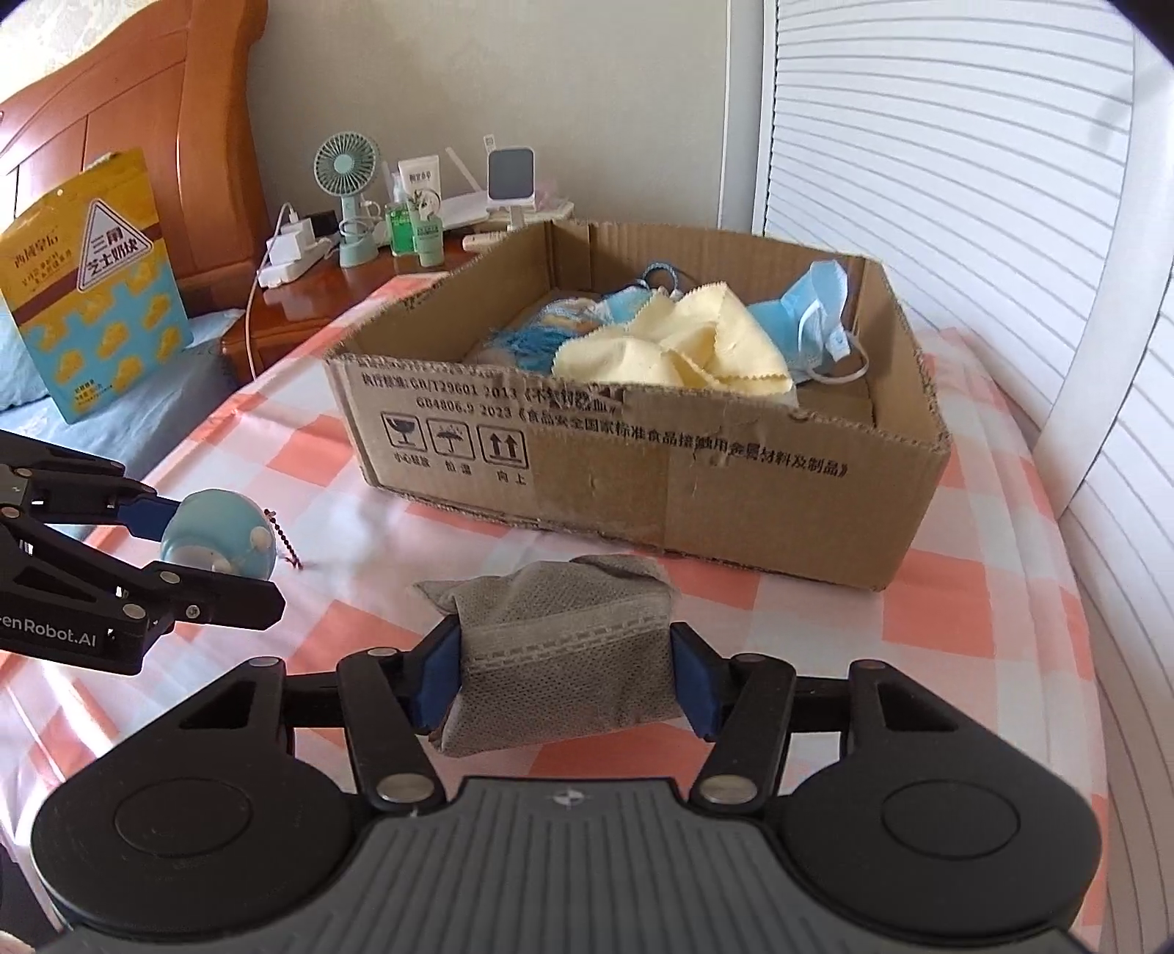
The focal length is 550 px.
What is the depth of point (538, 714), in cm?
12.6
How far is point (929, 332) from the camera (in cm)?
40.2
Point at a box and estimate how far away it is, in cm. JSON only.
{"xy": [661, 470], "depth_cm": 19.8}
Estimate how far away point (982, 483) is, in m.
0.251
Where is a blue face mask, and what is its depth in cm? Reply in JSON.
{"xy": [815, 309], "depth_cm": 23.3}
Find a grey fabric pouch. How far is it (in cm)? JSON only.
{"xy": [558, 646], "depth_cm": 12.9}
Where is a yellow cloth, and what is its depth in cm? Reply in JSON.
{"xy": [683, 346], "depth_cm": 25.6}
